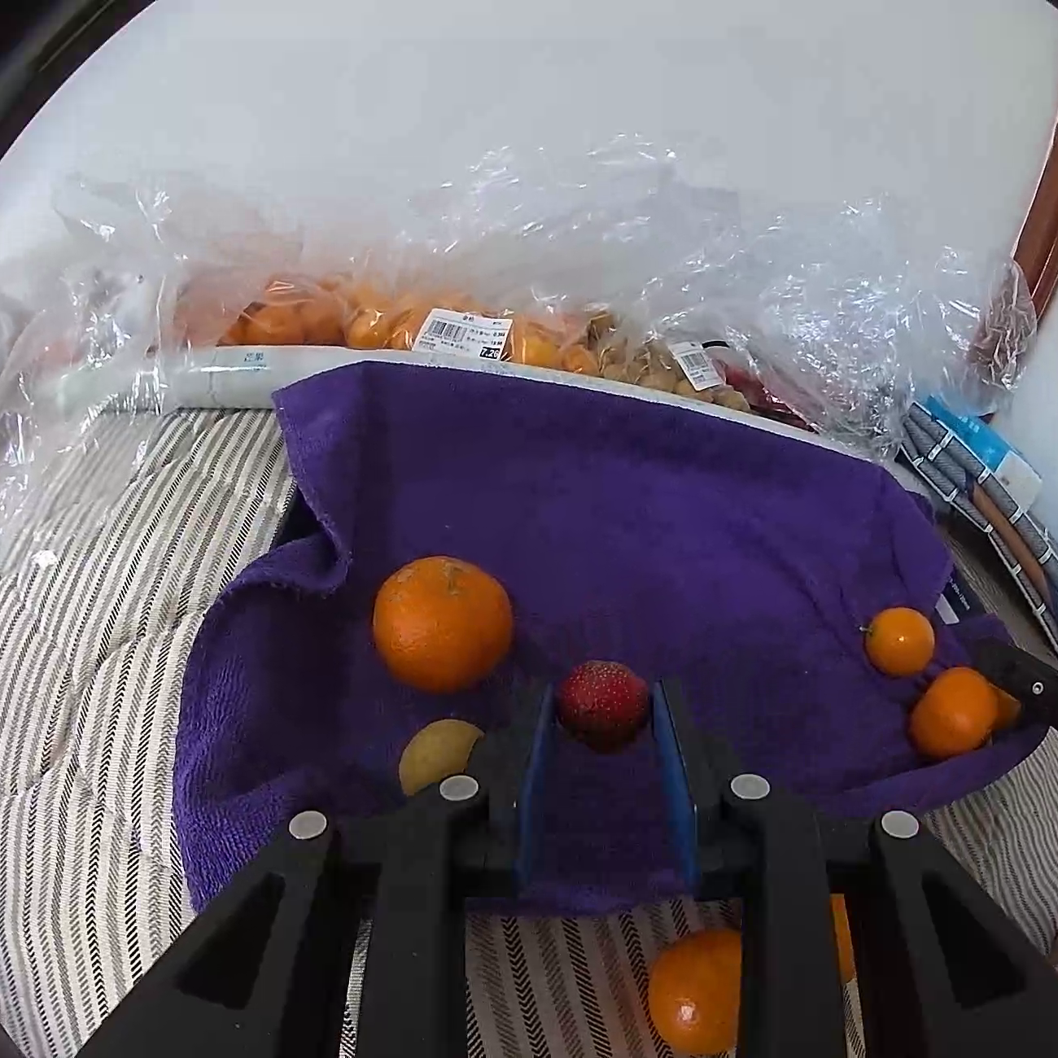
Operator: Give the pixel coordinates of the purple towel. Format: JSON
Robot: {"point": [610, 520]}
Operator: Where in the image do you see the small red bumpy fruit, and how far from the camera (in centimeters)? Format: JSON
Robot: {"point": [603, 704], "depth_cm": 11}
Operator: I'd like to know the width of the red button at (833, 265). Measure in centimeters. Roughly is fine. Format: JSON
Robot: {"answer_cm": null}
